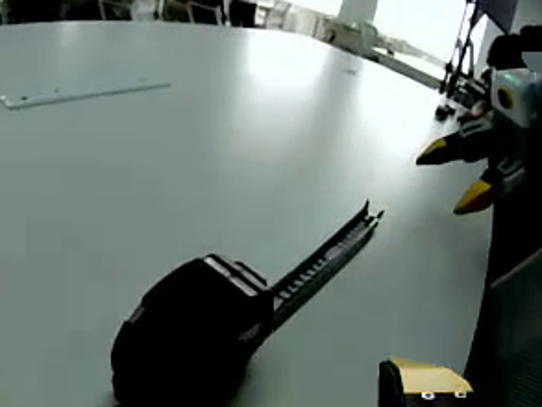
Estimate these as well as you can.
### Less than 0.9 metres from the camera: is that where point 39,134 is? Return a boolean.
True

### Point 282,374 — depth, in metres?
0.236 metres

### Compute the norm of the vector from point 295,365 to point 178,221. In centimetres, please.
15.8 centimetres

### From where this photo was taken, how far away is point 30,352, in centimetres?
18.4 centimetres

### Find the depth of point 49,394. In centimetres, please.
16.9 centimetres

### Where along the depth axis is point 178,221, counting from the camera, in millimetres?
328 millimetres

